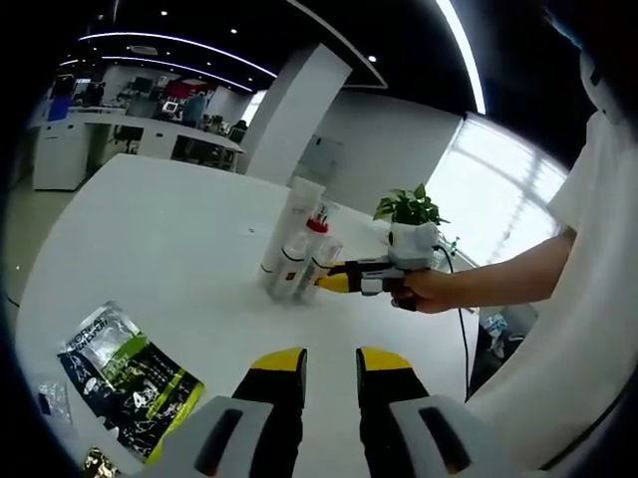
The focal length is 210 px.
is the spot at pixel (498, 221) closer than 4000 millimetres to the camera yes
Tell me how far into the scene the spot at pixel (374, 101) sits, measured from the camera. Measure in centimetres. Close to 266.5 centimetres.
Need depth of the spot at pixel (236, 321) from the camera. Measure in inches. Roughly 9.6 inches from the viewpoint.
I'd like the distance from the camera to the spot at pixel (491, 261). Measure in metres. It's about 1.803 metres away.
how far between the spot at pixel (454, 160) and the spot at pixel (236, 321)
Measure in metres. It comes to 2.745 metres.
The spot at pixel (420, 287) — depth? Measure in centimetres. Its depth is about 30.0 centimetres.
